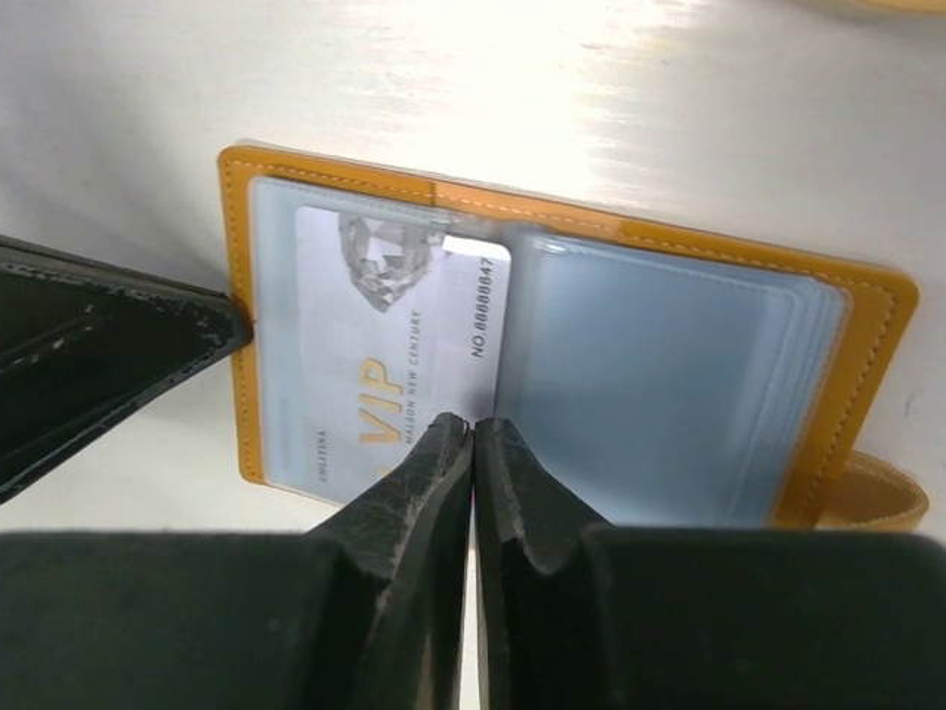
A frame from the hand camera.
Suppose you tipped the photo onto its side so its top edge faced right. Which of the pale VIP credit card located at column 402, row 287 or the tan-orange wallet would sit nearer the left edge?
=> the tan-orange wallet
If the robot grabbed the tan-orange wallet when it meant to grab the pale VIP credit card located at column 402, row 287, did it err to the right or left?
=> right
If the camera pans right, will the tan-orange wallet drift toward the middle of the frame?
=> yes
